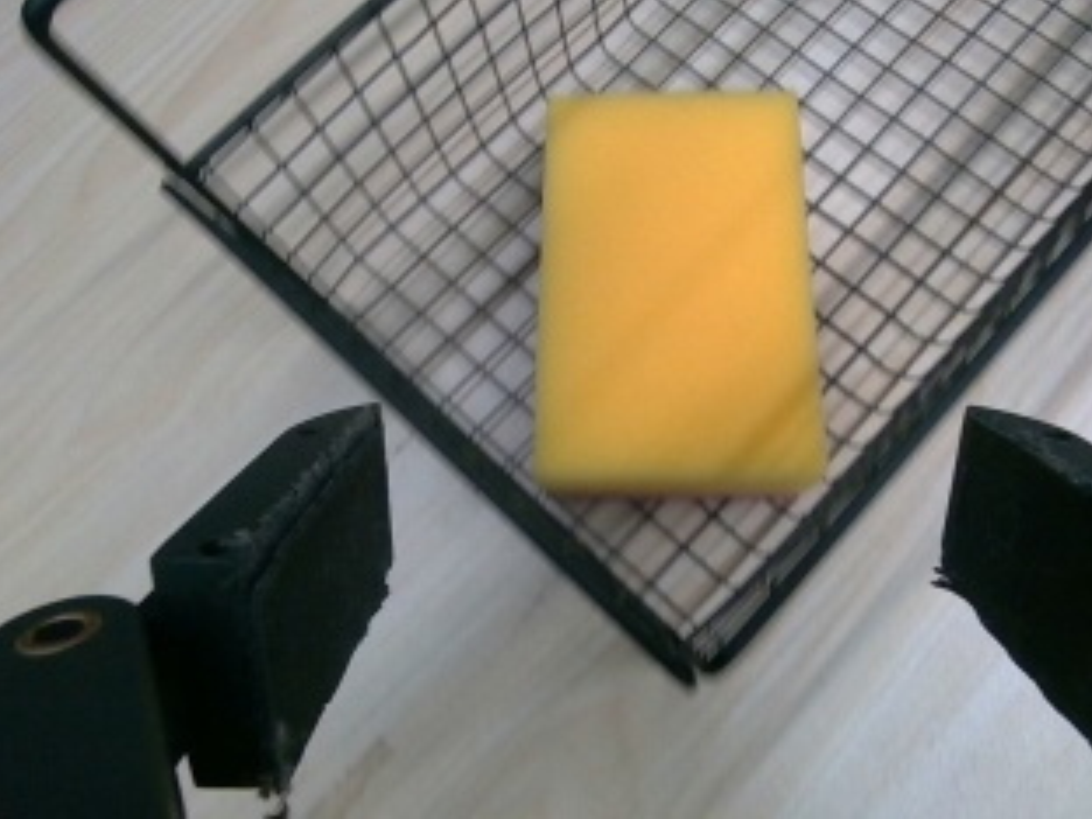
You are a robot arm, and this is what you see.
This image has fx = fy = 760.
Input: How wide is the yellow sponge near (673, 292), so I know how far to open the claw?
(A) 3.2 centimeters
(B) 6.6 centimeters
Output: (B)
Input: Say the depth of the yellow sponge near (673, 292).
(A) 33.7 centimeters
(B) 18.8 centimeters
Output: (B)
